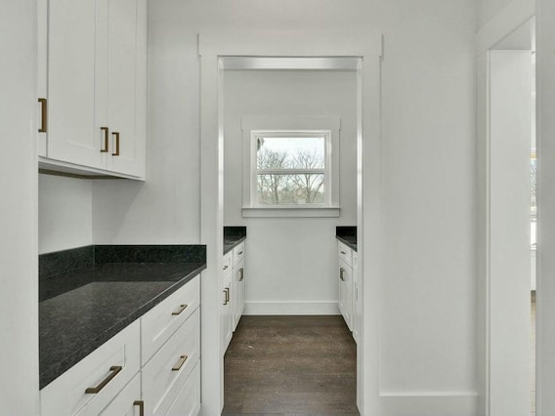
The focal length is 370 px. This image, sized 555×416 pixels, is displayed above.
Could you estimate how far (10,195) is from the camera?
473 mm

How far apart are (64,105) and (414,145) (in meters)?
1.69

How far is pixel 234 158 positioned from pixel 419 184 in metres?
2.45

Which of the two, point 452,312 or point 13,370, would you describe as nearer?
point 13,370

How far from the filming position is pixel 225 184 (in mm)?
4116

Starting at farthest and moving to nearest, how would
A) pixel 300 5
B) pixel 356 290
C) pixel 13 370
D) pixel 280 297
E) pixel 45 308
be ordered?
pixel 280 297 > pixel 356 290 > pixel 300 5 > pixel 45 308 > pixel 13 370

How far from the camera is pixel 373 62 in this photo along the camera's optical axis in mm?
2048

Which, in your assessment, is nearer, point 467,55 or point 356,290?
point 467,55

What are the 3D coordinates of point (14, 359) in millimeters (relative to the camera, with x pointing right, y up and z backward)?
(-328, -189, -474)

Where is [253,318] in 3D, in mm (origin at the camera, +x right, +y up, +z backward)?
(-250, -1165, -3921)

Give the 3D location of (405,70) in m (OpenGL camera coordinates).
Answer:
(0.72, 0.77, -2.07)

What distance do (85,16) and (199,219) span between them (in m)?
1.07

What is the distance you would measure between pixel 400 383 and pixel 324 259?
6.68ft

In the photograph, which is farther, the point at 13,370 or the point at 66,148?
the point at 66,148

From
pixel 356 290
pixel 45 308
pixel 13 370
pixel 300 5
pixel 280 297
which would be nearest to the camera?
pixel 13 370

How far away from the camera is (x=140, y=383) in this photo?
4.12 ft

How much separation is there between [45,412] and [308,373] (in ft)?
6.94

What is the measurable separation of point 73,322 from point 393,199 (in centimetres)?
163

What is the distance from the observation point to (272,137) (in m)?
4.18

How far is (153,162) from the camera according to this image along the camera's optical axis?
2077mm

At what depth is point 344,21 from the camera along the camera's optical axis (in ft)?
6.75

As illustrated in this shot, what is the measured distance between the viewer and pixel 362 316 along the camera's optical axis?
2069mm

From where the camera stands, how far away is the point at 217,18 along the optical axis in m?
2.07
